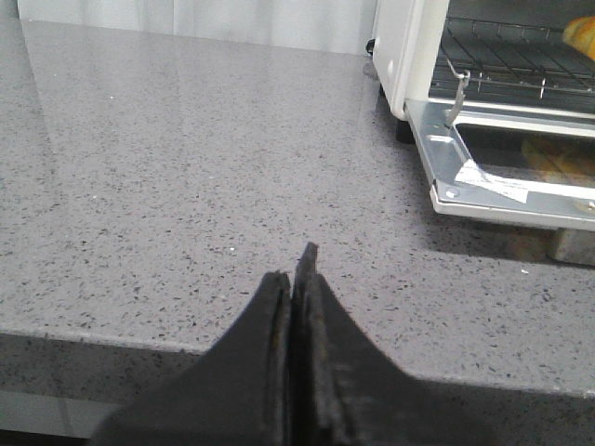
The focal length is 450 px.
checking depth order, the surface at (236, 137) or the surface at (456, 327) nearer the camera?
The surface at (456, 327)
How far is the surface at (18, 169) away from the surface at (172, 347)?
19.9 centimetres
Who's closer to the camera, the surface at (411, 363) or the surface at (363, 243)?
The surface at (411, 363)
Check: the surface at (18, 169) nearer than 20 centimetres to camera?
No
Calculate the distance from the surface at (236, 137) to the surface at (529, 272).
24.3 centimetres
